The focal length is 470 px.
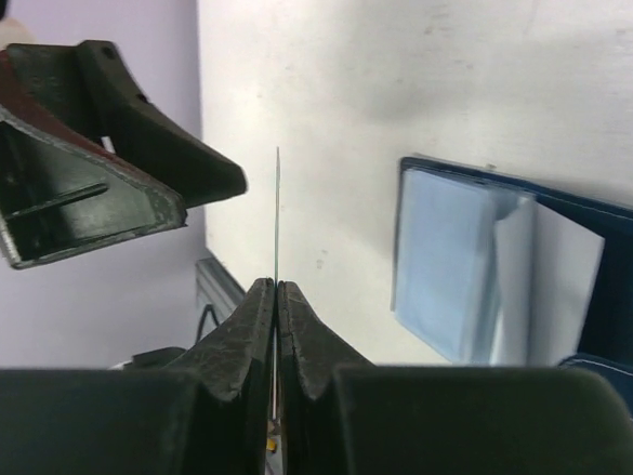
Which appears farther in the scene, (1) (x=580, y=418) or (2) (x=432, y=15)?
(2) (x=432, y=15)

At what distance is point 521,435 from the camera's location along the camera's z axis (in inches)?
1.27

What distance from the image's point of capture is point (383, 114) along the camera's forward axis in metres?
0.305

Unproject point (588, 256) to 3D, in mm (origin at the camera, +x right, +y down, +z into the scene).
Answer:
(107, 8, 193)

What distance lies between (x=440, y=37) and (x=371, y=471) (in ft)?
0.857

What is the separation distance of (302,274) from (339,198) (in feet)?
0.343

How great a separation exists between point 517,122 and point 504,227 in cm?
4.9

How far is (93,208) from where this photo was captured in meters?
0.193

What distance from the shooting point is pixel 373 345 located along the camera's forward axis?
349mm

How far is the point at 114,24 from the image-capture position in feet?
2.062

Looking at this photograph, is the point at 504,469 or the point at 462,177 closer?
the point at 504,469

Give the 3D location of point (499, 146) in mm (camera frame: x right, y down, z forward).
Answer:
(87, -44, 230)

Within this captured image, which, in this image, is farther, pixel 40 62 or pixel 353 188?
pixel 353 188

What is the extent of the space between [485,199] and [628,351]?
0.083m

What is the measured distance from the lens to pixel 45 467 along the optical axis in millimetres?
29

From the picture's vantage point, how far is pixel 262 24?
1.488 ft

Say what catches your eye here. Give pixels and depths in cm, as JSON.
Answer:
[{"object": "card", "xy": [278, 211], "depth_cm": 47.4}]

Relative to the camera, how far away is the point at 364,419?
3.2 centimetres
